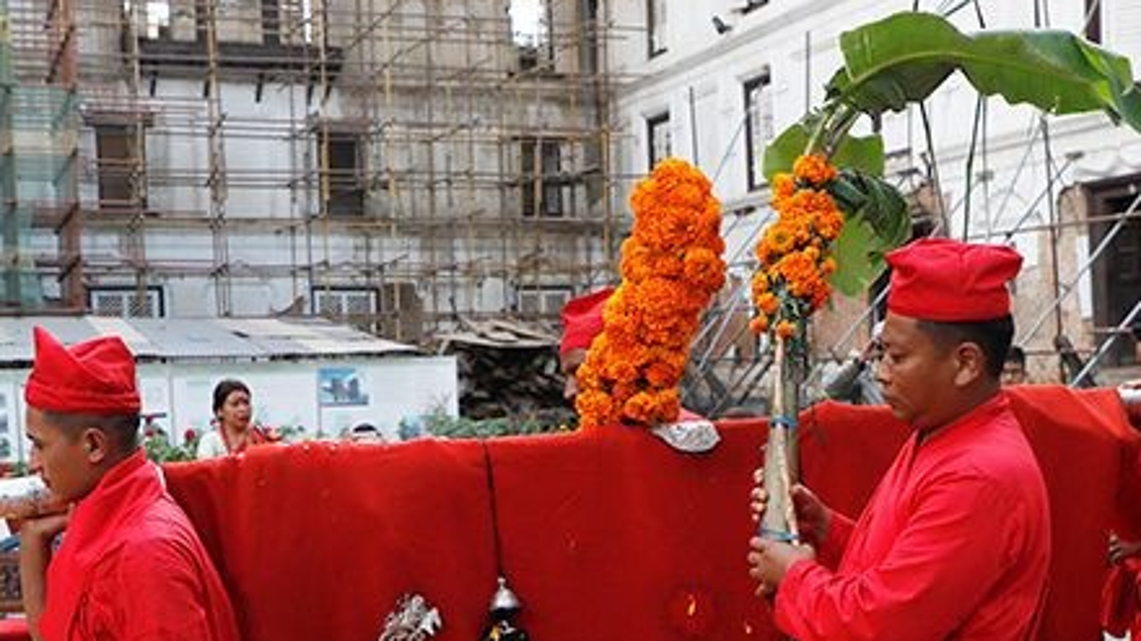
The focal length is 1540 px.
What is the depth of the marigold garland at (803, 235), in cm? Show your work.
Edge pixels: (816, 150), (784, 343)
True span ≈ 38.2 cm
Apparent span = √((816 − 784)² + (343 − 150)²) = 196 px
Distance from the camera = focal length × true span ÷ apparent span = 1540 × 38.2 ÷ 196 = 300.1 cm
